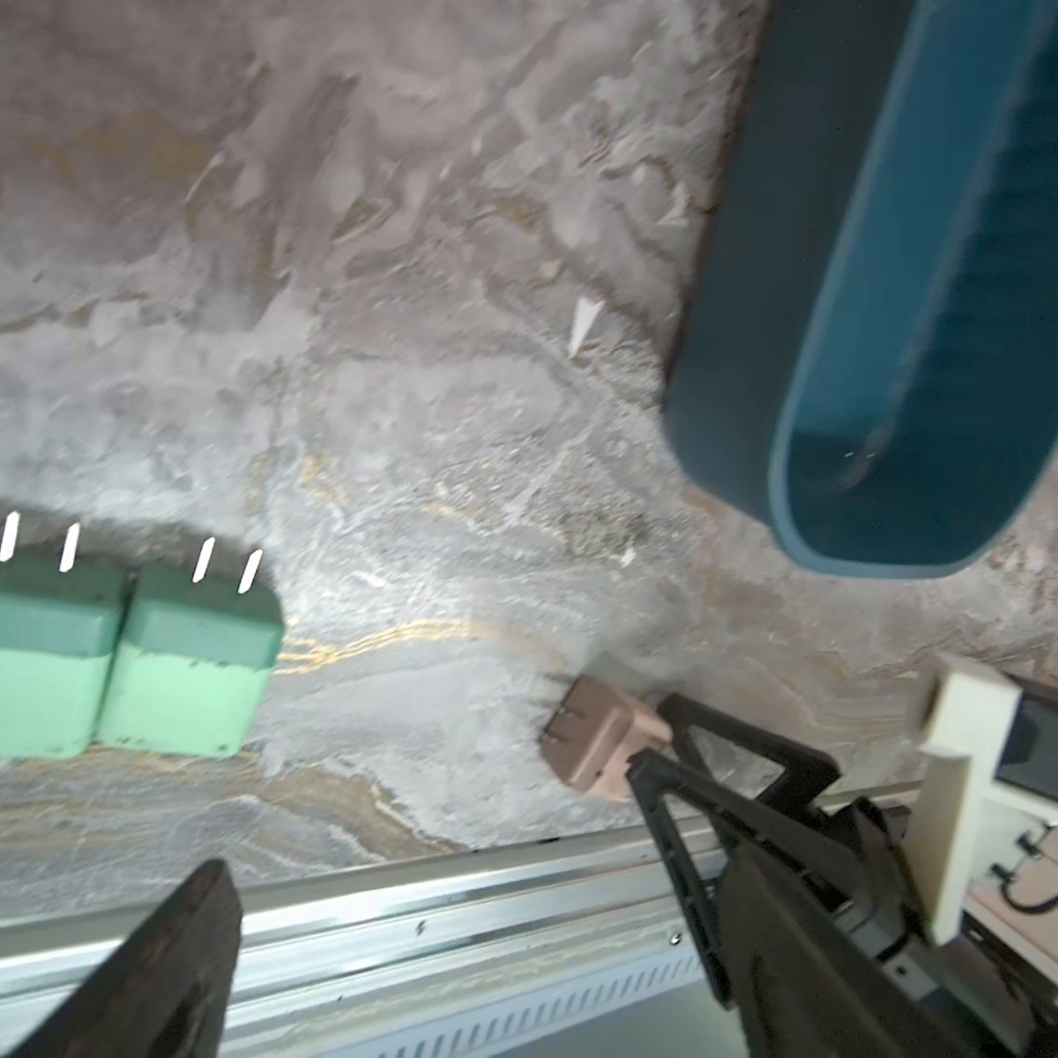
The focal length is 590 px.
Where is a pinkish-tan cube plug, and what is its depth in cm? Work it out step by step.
Location: (604, 725)
Opposite edges: (573, 788), (632, 696)
Span in pixels = √((632 − 573)² + (788 − 696)²) = 109 px
True span ≈ 4.4 cm
Depth = focal length × true span ÷ span in pixels = 590 × 4.4 ÷ 109 = 23.8 cm
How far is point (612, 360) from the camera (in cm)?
21.4
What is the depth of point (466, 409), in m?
0.198
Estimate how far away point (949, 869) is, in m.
0.195
